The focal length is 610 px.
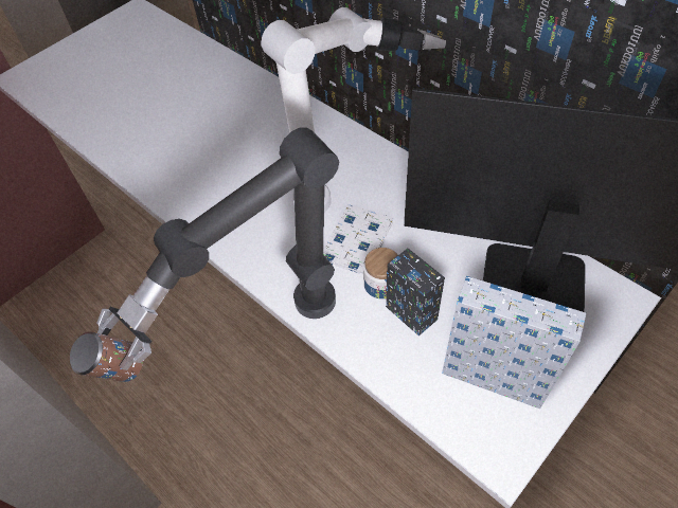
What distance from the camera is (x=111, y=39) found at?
2015 mm

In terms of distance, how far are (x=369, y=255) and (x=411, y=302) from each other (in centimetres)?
15.4

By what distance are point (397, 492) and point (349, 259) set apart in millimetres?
970

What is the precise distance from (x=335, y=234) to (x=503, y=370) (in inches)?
20.82

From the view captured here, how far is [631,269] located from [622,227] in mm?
555

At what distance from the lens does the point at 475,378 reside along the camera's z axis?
1224 mm

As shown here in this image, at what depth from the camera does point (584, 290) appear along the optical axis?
135.8 cm

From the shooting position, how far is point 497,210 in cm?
122.3

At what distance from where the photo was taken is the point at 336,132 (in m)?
1.702

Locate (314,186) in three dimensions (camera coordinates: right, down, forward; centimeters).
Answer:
(-4.2, -11.4, 103.0)

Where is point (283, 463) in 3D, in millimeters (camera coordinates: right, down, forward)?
(-189, 713, 2073)

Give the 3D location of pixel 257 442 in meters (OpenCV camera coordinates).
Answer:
(-0.282, 0.658, 2.117)

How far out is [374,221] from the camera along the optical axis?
58.93 inches

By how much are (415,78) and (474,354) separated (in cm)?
93.3

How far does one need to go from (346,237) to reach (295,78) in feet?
1.387

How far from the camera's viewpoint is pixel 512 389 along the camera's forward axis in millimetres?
1200

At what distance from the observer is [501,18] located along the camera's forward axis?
1.438 m

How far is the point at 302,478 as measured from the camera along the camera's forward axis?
204.0 cm
